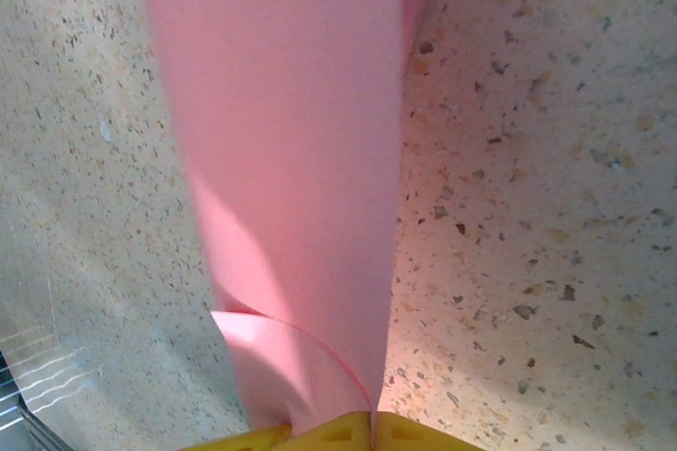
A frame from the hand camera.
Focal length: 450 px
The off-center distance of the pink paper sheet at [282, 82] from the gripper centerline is 2.2cm left.
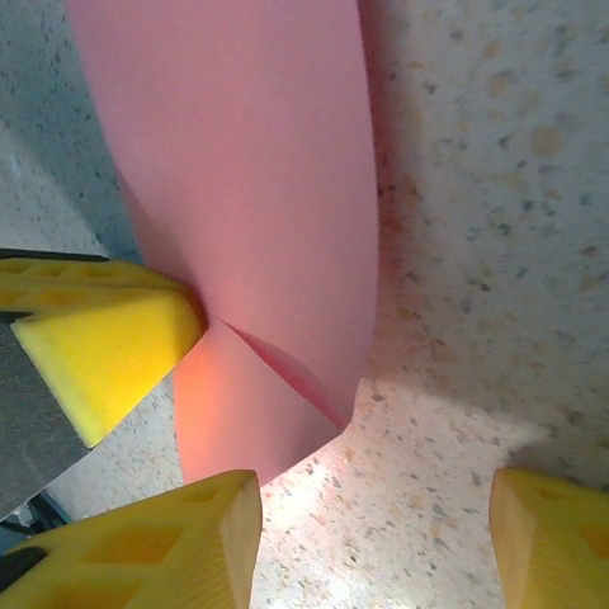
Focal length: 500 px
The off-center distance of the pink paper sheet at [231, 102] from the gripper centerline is 2.9cm left.
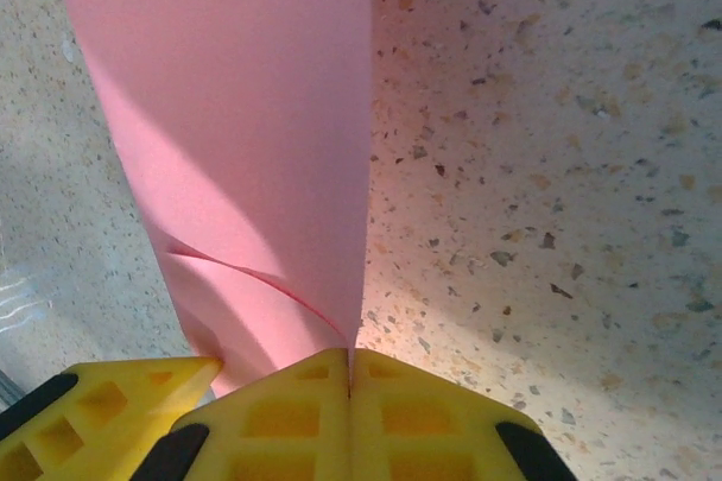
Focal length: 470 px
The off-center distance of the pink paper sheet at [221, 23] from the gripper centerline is 3.2cm left.
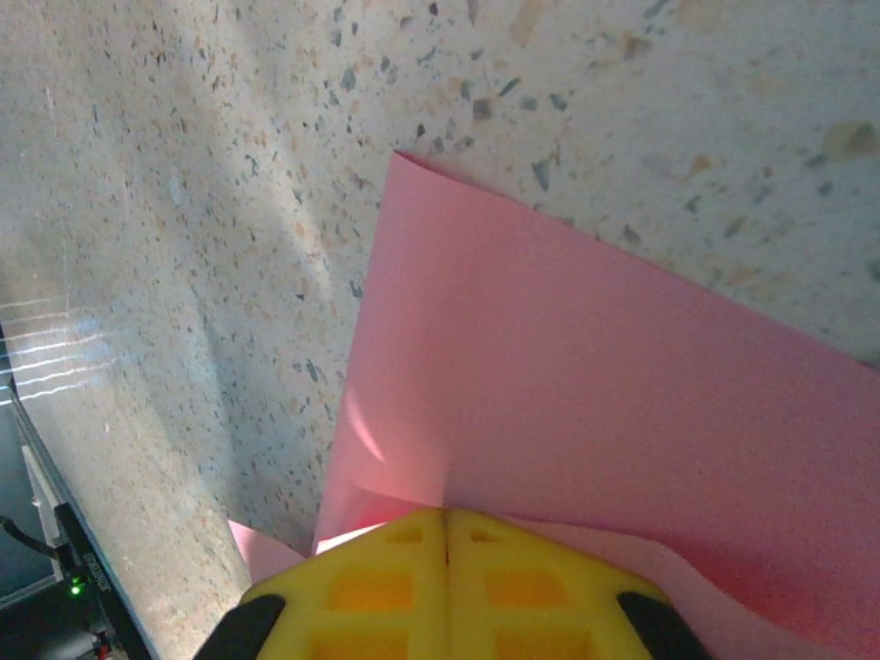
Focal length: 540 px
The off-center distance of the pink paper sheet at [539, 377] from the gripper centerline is 1.2cm right.
